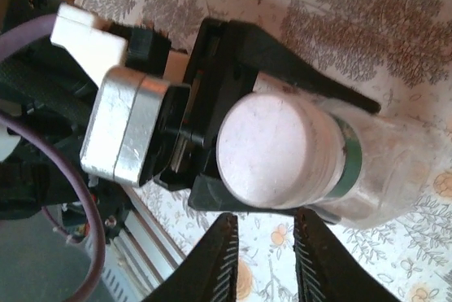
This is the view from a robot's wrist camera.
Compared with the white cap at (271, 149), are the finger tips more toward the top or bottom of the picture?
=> bottom
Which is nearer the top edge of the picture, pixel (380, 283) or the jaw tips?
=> the jaw tips
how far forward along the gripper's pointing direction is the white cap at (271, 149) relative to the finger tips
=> 1.5 cm
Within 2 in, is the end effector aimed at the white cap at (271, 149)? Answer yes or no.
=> yes
